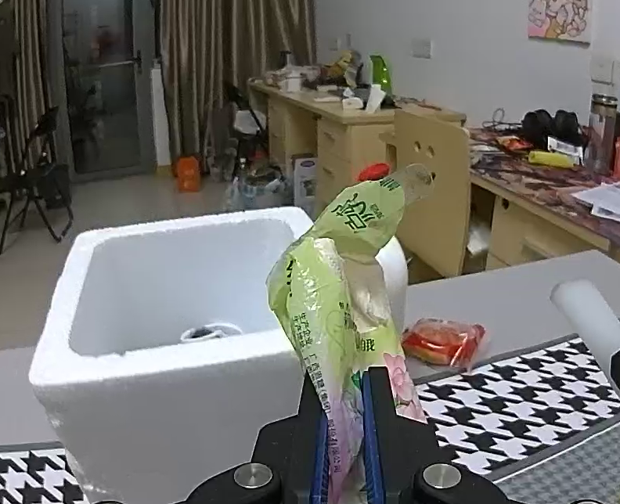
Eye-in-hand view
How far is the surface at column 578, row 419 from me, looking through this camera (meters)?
0.360
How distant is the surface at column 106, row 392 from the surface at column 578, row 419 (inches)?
14.8
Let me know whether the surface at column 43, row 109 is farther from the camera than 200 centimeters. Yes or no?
Yes
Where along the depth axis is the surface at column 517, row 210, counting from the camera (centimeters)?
99.2
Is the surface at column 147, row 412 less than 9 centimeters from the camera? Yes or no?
No
